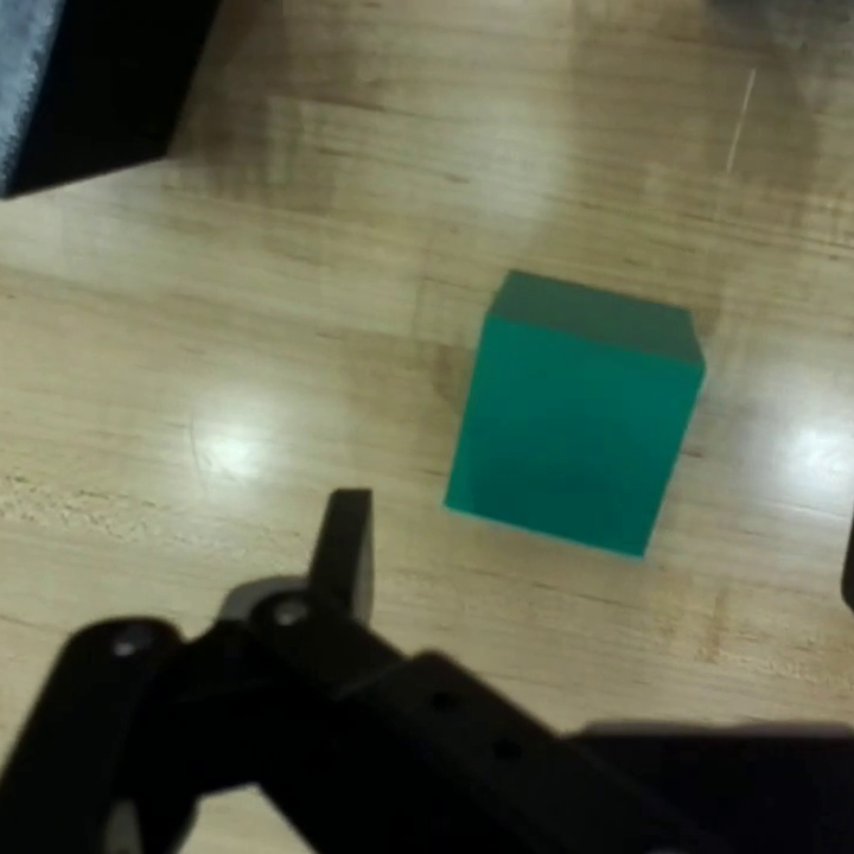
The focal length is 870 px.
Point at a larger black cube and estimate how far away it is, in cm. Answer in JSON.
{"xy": [27, 90], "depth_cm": 14.1}
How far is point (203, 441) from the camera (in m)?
0.24
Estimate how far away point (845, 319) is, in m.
0.21
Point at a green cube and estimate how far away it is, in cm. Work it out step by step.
Pixel: (591, 363)
Edges: (471, 385), (682, 438)
Apparent size = sqrt((682 - 471)^2 + (438 - 385)^2) = 218 px
Actual size: about 4.2 cm
Distance = focal length * actual size / apparent size = 870 * 4.2 / 218 = 16.8 cm
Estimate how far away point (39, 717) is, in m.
0.09
